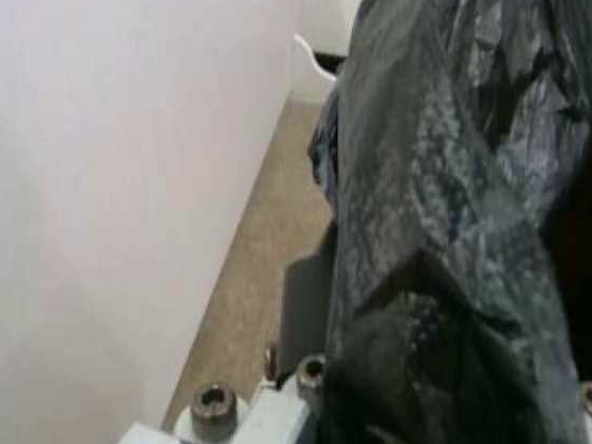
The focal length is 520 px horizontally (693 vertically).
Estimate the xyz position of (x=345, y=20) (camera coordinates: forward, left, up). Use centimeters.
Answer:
(117.7, -11.3, 33.8)

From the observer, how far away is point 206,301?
642 mm

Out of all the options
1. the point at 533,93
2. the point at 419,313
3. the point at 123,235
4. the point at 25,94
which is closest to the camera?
the point at 419,313

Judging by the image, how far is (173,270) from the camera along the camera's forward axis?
1.713 ft

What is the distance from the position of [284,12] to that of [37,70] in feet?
2.459

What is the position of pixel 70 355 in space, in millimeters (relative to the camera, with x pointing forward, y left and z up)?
(347, 148, -66)

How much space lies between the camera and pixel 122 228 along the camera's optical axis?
0.405 m

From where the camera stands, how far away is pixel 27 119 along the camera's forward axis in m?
0.284

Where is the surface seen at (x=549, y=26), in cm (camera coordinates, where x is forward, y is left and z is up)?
(11.0, -5.5, 3.1)

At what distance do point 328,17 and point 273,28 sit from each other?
313 mm

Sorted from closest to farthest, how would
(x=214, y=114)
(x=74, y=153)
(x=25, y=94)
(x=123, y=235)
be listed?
(x=25, y=94) < (x=74, y=153) < (x=123, y=235) < (x=214, y=114)

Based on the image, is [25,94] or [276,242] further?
[276,242]

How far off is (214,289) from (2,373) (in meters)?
0.409

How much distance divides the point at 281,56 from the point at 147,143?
59.0 centimetres

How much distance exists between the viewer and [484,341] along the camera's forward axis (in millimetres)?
79

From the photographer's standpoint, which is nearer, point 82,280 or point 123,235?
point 82,280

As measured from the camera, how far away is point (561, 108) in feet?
0.355

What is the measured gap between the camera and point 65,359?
0.341 m

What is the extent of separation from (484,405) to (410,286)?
18 mm

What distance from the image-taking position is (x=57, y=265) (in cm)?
32.2

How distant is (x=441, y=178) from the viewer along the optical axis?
0.290ft

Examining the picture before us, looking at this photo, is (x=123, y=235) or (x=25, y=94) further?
(x=123, y=235)

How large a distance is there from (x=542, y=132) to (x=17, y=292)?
27.4 cm
